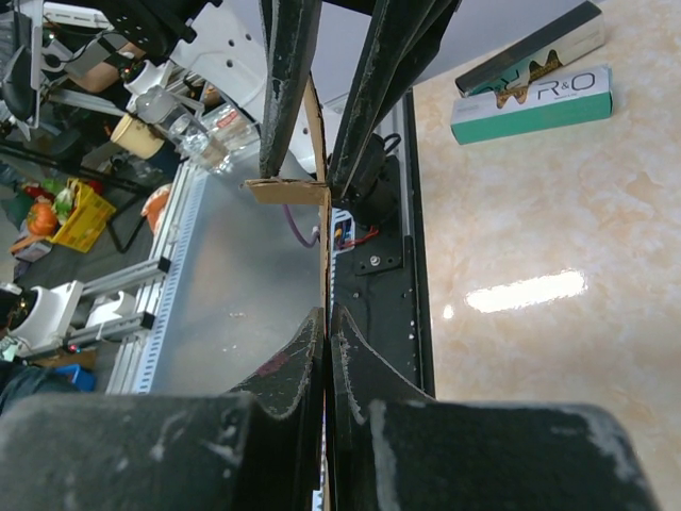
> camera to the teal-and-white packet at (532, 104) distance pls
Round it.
approximately 51 cm
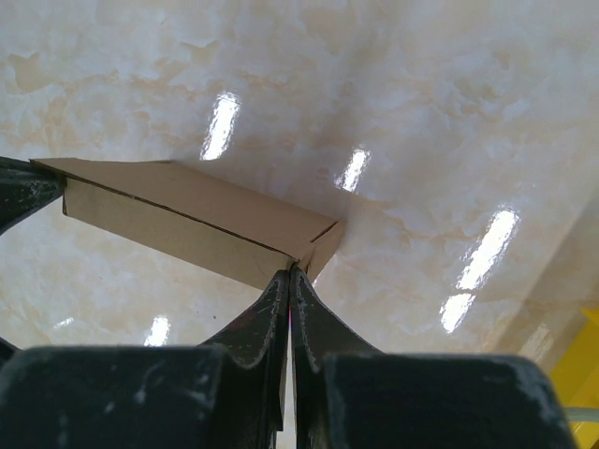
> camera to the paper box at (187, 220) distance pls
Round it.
approximately 16 cm
